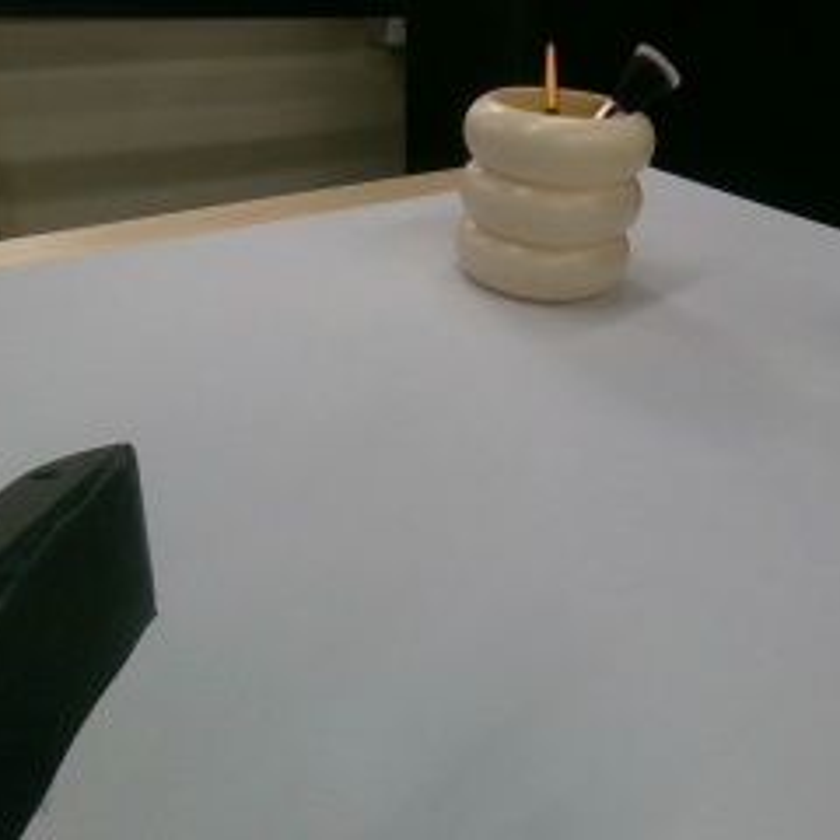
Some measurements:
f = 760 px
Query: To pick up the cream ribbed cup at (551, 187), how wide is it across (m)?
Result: 0.094
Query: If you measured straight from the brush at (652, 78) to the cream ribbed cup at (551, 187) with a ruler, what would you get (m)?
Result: 0.074
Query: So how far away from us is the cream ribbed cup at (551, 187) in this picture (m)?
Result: 0.388
